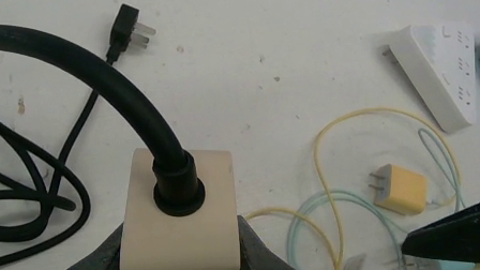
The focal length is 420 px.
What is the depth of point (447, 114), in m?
0.475
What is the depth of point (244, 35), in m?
0.455
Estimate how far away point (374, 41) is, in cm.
51.0
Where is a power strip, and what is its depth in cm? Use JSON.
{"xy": [434, 54], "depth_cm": 46.9}
